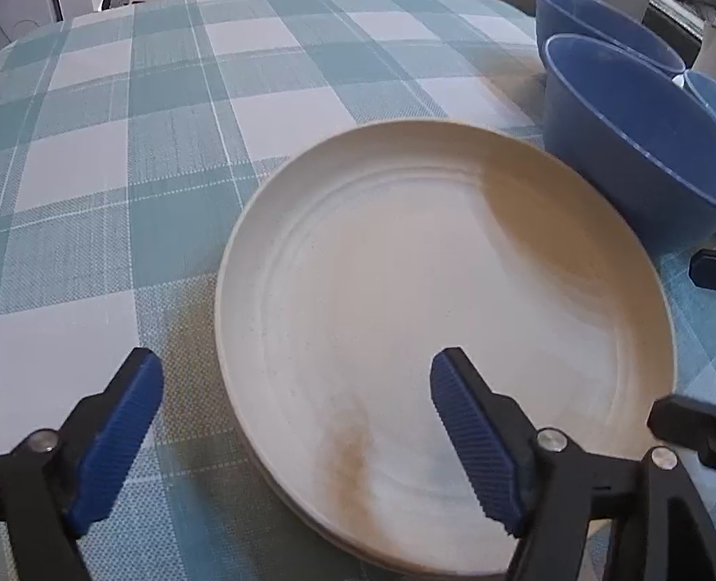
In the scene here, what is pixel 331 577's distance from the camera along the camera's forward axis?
0.130 meters

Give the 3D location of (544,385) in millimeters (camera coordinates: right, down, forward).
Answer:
(84, 44, 176)

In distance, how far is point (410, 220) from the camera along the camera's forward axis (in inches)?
8.19

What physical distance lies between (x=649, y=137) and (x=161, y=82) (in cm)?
38.0

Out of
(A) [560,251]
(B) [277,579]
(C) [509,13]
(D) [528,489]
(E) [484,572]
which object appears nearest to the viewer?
(D) [528,489]

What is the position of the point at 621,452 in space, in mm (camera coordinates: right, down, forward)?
(110, 69, 143)

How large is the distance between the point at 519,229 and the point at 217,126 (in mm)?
195

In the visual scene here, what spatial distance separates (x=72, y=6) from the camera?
1028mm

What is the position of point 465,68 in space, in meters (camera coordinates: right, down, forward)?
(0.104, -0.197, 0.346)

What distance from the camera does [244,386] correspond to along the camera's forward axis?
140 mm

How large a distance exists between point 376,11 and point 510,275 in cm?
35.8

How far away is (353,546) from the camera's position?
0.108m

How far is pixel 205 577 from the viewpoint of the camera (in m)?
0.122

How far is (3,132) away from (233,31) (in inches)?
9.01

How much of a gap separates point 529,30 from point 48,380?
0.596 meters

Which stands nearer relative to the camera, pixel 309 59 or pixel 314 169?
pixel 314 169

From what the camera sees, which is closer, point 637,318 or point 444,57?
point 637,318

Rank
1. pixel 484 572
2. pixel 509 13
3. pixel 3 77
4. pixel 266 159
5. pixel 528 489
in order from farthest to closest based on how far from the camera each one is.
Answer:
pixel 509 13, pixel 3 77, pixel 266 159, pixel 484 572, pixel 528 489

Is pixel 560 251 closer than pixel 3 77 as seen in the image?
Yes

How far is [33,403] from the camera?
0.140 m

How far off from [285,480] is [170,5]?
48.3 cm

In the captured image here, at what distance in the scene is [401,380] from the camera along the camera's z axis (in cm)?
17.2

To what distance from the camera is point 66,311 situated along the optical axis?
6.56 inches
